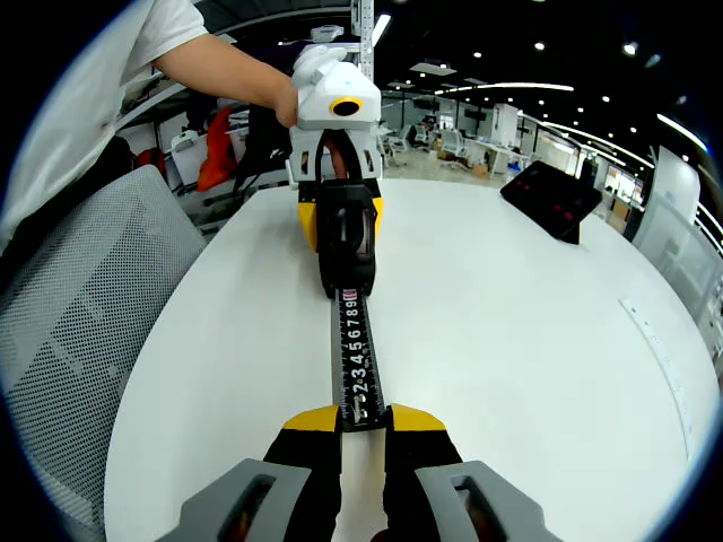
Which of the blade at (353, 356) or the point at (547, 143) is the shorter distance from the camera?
blade at (353, 356)
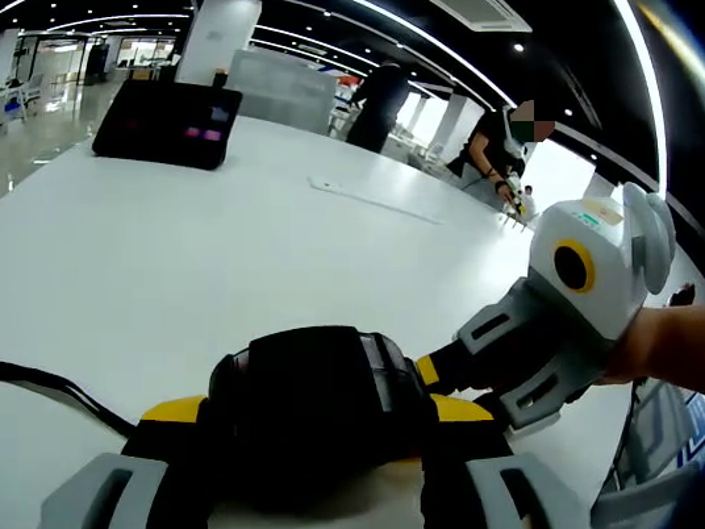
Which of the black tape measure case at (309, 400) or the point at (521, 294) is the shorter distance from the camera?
black tape measure case at (309, 400)
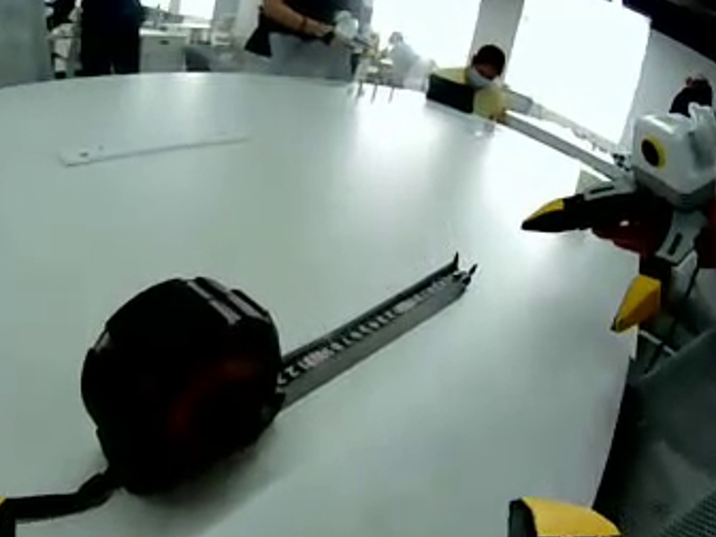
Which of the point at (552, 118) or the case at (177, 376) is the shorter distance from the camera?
case at (177, 376)
